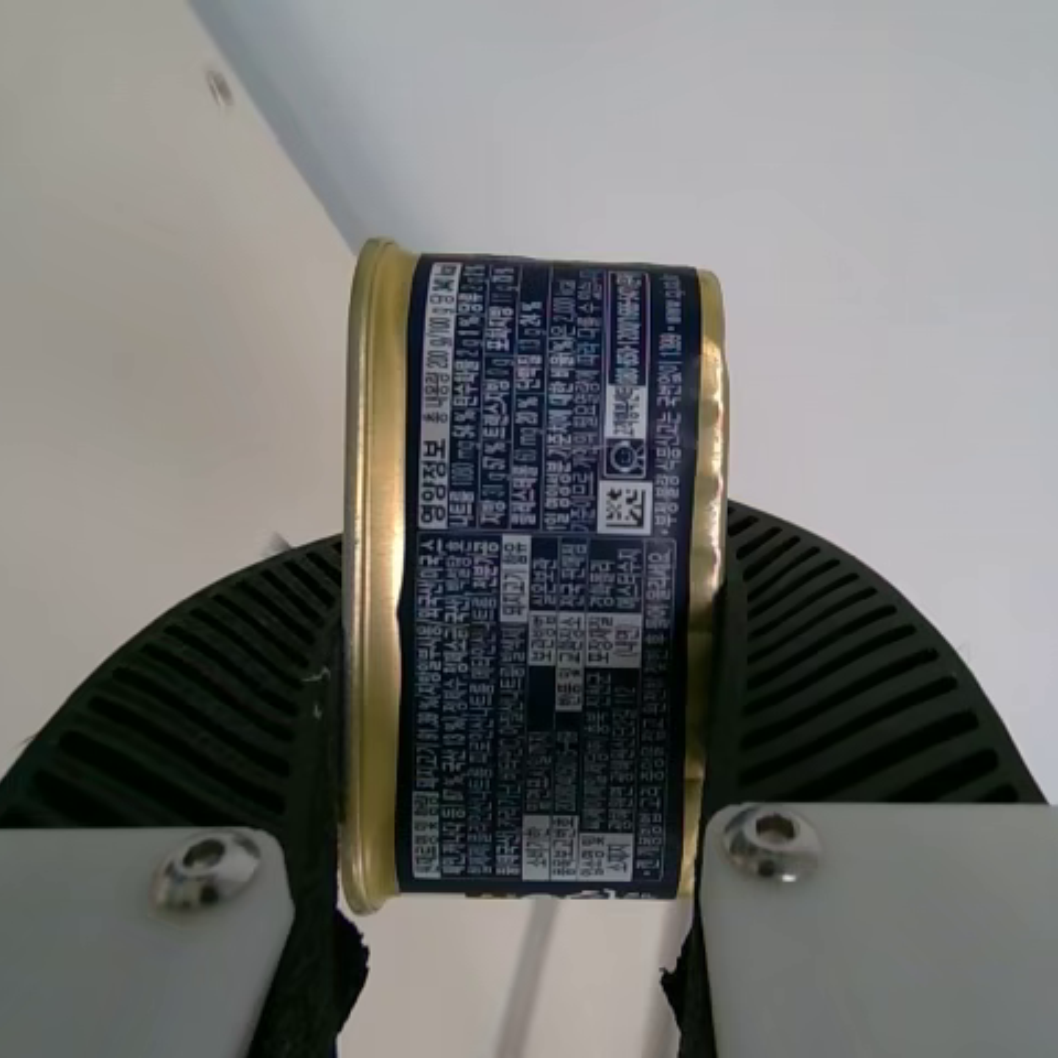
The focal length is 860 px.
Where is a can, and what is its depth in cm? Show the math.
Pixel: (541, 402)
Edge pixels: (528, 894), (539, 262)
Size in pixels = √((539 - 528)² + (894 - 262)²) = 632 px
Actual size ≈ 7.9 cm
Depth = focal length · actual size / size in pixels = 860 · 7.9 / 632 = 10.8 cm
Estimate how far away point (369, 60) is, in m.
0.539
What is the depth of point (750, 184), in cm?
55.0
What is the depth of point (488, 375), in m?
0.104
